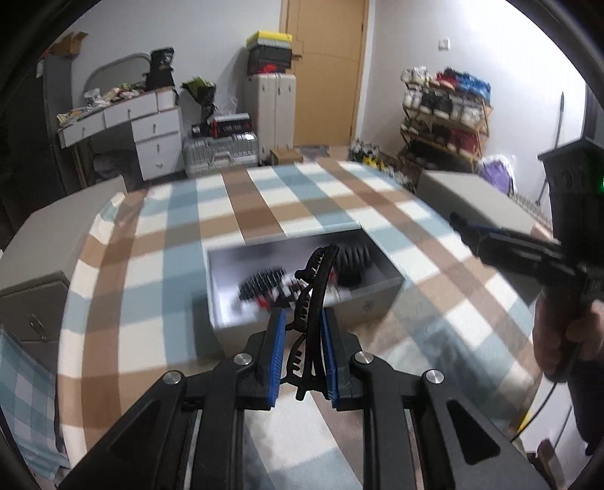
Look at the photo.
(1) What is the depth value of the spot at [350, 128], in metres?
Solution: 2.213 metres
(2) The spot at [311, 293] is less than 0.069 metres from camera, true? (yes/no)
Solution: no
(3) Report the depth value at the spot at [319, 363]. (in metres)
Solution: 0.101 metres
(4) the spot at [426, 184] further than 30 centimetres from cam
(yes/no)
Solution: yes
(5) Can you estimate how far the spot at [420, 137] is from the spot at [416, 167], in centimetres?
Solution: 23.5 centimetres
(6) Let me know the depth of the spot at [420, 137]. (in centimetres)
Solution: 133.3 centimetres
